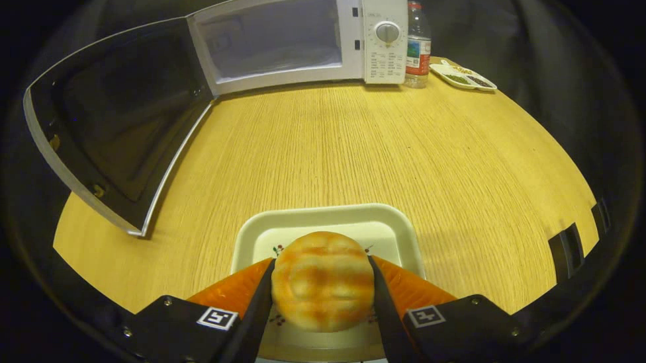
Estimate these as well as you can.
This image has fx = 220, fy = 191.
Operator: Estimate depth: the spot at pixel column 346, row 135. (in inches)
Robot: 11.2in
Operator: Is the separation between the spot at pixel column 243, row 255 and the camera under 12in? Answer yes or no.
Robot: yes
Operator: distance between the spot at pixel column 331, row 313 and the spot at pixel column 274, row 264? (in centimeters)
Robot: 5.8cm
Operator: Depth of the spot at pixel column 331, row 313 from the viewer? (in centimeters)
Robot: 9.1cm
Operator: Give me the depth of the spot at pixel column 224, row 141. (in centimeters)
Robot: 31.4cm
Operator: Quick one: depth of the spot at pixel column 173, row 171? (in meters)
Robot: 0.282m
